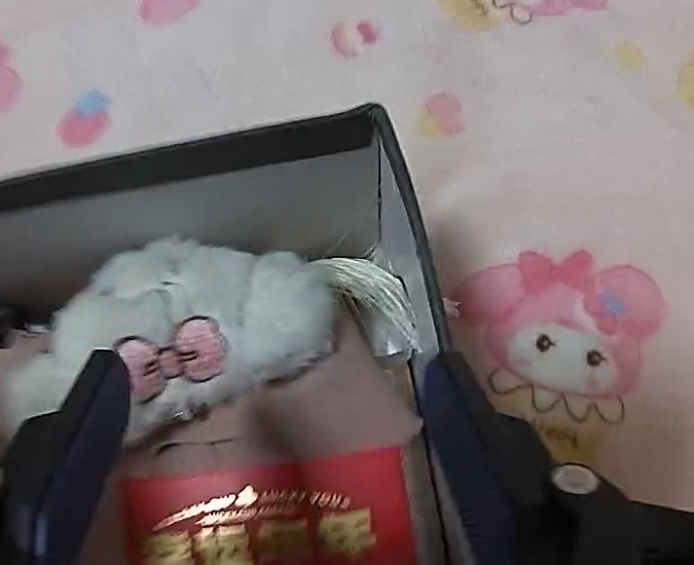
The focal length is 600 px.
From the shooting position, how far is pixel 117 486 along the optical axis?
176 mm

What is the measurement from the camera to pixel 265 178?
0.573ft

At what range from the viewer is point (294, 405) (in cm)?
18.0

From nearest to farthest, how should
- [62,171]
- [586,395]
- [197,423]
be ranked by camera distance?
[62,171] < [197,423] < [586,395]

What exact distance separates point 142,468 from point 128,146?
158mm

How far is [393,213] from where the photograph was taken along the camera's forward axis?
0.591ft

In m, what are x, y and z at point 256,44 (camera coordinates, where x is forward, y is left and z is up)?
(0.279, 0.044, 0.118)

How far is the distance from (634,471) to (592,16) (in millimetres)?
217

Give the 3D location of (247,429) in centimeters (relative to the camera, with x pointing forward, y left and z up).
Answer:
(17.7, 2.9, -4.5)

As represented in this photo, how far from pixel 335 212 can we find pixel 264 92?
102 millimetres

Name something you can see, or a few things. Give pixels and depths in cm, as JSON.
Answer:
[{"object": "pink bow", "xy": [176, 357], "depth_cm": 17.1}, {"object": "box", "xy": [49, 201], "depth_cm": 16.5}, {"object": "red printed packet", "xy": [263, 522], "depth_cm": 17.0}]

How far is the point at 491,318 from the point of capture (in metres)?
0.230

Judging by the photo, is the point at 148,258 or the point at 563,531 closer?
the point at 563,531

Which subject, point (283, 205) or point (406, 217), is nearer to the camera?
point (406, 217)

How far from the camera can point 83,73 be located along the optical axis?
280 millimetres

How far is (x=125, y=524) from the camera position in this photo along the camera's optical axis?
17.1 cm

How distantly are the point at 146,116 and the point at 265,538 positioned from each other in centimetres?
20.2

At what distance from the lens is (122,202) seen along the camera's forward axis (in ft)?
0.562
